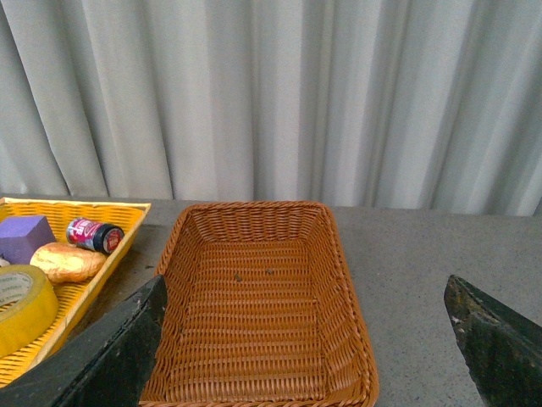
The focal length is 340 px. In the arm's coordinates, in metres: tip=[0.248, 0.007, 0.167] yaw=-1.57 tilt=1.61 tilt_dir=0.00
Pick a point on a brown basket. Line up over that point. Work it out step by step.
Brown basket: at (264, 330)
Spot straight below the gripper: below the picture
Error right in the picture ≈ -0.023 m
Error up in the picture ≈ 0.210 m
Picture right, in the arm's axes = (cos(yaw), sin(yaw)) = (cos(-1.57), sin(-1.57)) = (0.001, -1.000)
Picture up, in the arm's axes = (-sin(yaw), cos(yaw)) = (1.000, 0.001)
Move = error right * picture right + error up * picture up = -0.023 * (0.001, -1.000) + 0.210 * (1.000, 0.001) = (0.210, 0.023) m
Goal = tip + move = (0.248, 0.007) + (0.210, 0.023) = (0.458, 0.030) m
Length of the move = sqrt(0.210^2 + 0.023^2) = 0.211 m
Lined up to begin with (within 0.02 m)? 0.211 >= 0.02, so no
